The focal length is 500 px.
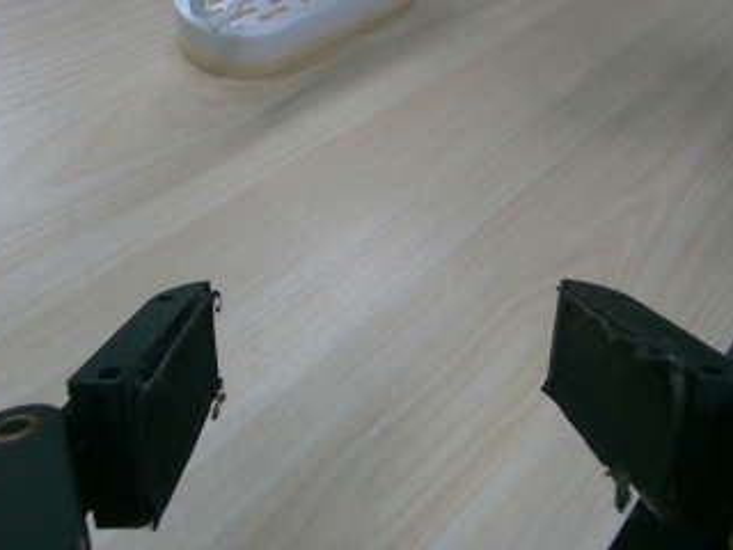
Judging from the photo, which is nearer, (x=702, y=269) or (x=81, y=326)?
(x=81, y=326)

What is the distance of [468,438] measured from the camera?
172mm

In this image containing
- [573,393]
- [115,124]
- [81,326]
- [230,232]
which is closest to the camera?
[573,393]

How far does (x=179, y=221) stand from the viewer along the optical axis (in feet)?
0.646

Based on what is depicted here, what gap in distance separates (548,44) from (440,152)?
136 millimetres

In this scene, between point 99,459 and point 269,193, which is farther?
point 269,193

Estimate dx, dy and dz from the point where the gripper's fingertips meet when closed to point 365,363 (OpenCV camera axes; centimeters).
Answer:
(-0.6, 2.5, 6.4)

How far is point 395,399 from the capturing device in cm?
17.3

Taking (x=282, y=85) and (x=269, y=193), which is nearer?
(x=269, y=193)

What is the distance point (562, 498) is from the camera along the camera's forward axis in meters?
0.167

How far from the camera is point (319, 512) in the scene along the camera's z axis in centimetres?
14.9

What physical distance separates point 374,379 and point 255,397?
4.1 centimetres

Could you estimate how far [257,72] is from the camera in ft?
0.818

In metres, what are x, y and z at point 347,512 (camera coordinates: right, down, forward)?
(-0.006, 0.072, 0.150)

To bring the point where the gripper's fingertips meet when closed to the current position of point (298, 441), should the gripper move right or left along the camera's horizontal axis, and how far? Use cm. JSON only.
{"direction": "left", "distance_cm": 2.7}

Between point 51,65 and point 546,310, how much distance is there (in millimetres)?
258

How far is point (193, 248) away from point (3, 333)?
2.72 inches

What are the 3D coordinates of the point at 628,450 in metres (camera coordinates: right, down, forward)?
(0.039, 0.026, 0.076)

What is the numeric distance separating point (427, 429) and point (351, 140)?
139 mm

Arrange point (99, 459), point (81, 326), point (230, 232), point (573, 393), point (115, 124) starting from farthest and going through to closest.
point (115, 124), point (230, 232), point (81, 326), point (573, 393), point (99, 459)

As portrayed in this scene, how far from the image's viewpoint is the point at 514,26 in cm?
32.3

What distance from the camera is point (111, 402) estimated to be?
63 mm

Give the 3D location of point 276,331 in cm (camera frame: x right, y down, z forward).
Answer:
(-3.3, 2.0, 17.7)

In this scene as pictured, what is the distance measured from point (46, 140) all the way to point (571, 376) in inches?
8.85

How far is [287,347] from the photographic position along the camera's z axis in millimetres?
175

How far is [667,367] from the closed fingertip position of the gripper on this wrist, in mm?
57

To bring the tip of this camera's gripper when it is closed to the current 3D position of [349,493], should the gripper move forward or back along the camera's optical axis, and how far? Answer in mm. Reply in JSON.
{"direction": "forward", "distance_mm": 40}
